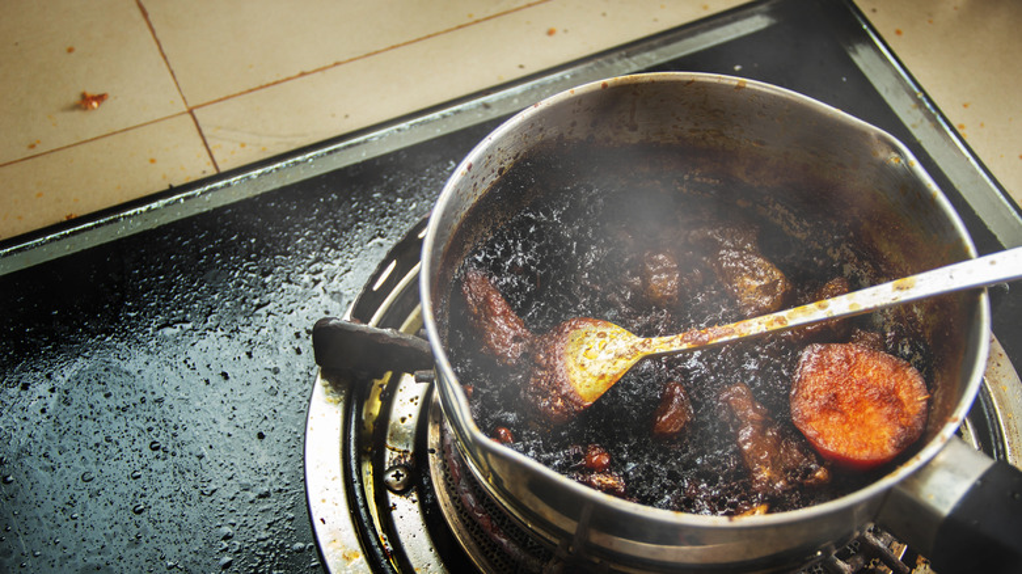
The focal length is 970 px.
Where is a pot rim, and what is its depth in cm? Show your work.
Position in the image: (679, 516)
Edge pixels: (423, 253), (978, 383)
Span in the image = sqrt((978 - 423)**2 + (383 - 253)**2) = 570 px
Real span ~ 17.5 cm
Depth = focal length * real span / span in the image = 970 * 17.5 / 570 = 29.8 cm
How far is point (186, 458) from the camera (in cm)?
41.2
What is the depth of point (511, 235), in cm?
40.7
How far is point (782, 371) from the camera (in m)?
0.38
